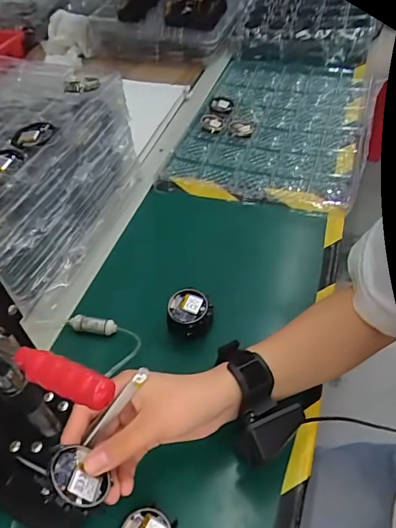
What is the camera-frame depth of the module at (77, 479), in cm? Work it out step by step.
Edges: (79, 445), (79, 508)
Physical size across the view ≈ 4.4 cm
Size in pixels = 508 - 445 = 63 px
Focal length ≈ 420 px
Distance from the camera = focal length · physical size / size in pixels = 420 · 4.4 / 63 = 29.3 cm
